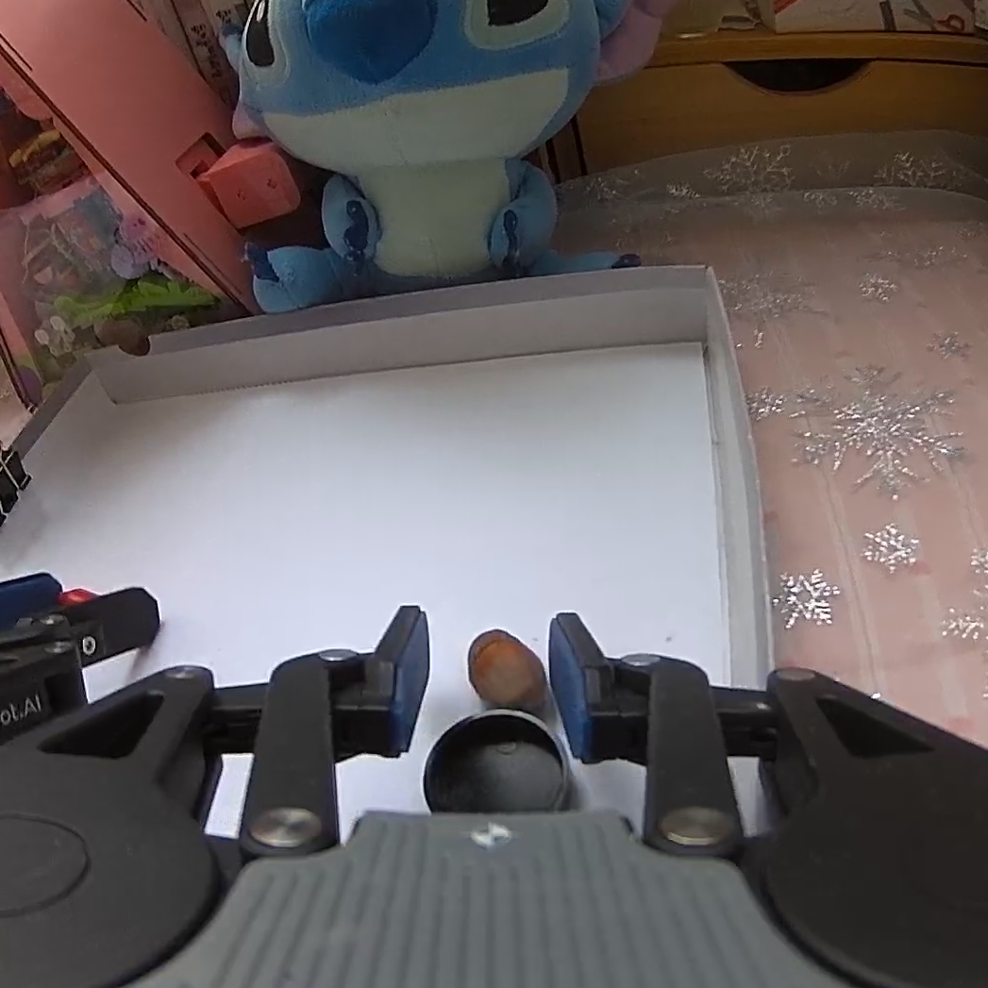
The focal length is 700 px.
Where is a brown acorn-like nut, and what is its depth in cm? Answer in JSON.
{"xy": [504, 670], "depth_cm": 16.4}
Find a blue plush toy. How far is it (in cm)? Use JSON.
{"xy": [426, 35], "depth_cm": 20.5}
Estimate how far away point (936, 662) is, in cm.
14.8
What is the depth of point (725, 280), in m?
0.28
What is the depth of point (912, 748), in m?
0.07
